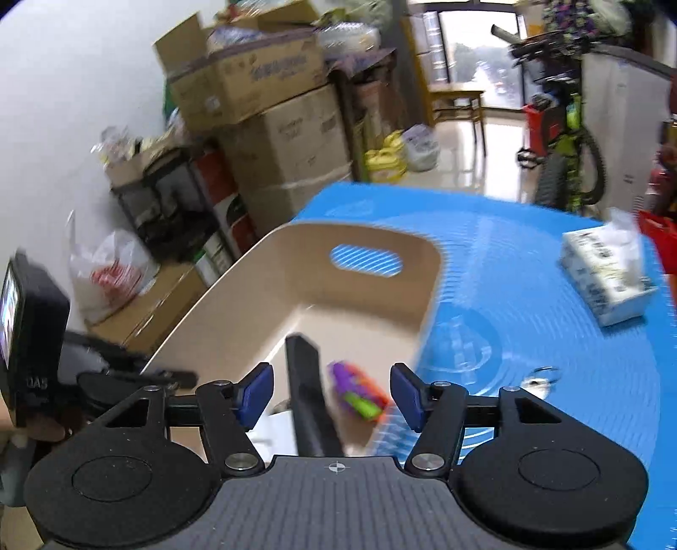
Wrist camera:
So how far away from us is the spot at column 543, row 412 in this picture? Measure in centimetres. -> 7.0 centimetres
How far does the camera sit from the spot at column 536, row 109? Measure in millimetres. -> 1411 millimetres
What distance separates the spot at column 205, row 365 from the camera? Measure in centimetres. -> 29.5 centimetres
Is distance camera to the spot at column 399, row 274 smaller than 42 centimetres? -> Yes
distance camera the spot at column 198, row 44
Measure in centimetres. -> 56.7 centimetres
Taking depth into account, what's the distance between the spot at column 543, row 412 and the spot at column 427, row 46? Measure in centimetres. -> 278.3 centimetres
